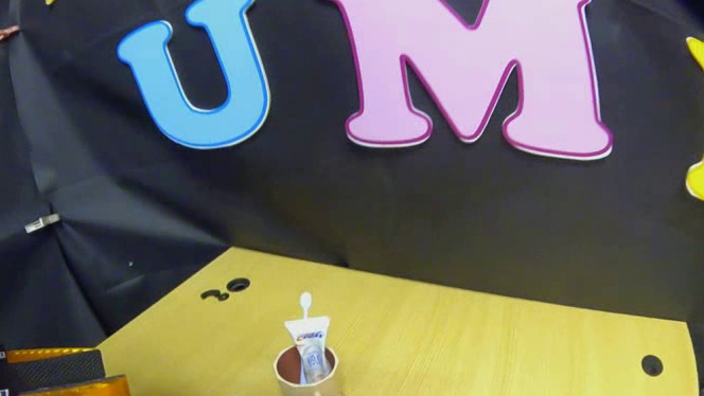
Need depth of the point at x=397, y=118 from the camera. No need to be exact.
About 0.44 m from the camera.
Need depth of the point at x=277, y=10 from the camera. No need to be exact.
About 0.39 m from the camera.
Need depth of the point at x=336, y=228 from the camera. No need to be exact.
About 0.61 m from the camera.
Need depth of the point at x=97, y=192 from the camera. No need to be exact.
About 0.66 m from the camera.
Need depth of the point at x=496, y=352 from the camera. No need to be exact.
About 0.44 m from the camera.
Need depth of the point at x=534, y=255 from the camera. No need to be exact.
About 0.47 m from the camera.
